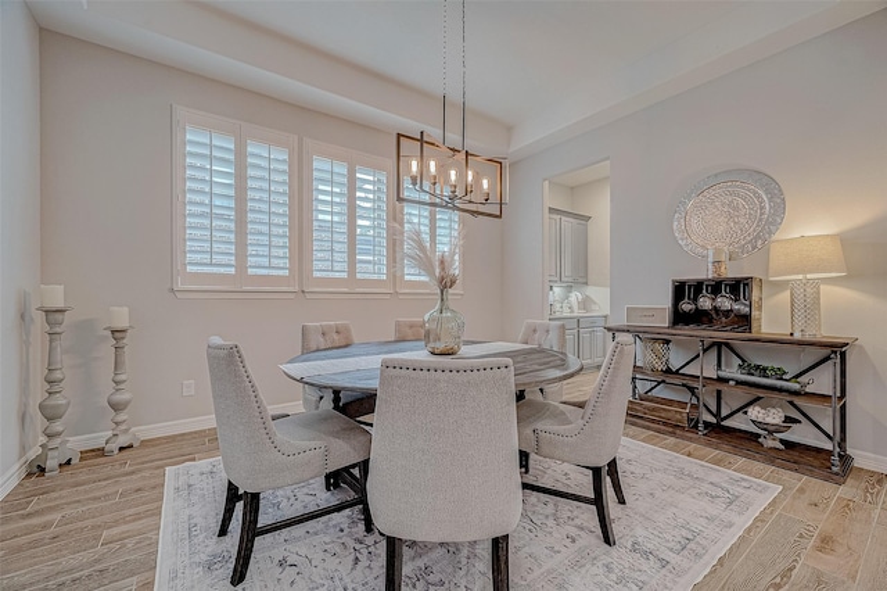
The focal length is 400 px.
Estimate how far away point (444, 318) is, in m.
2.129
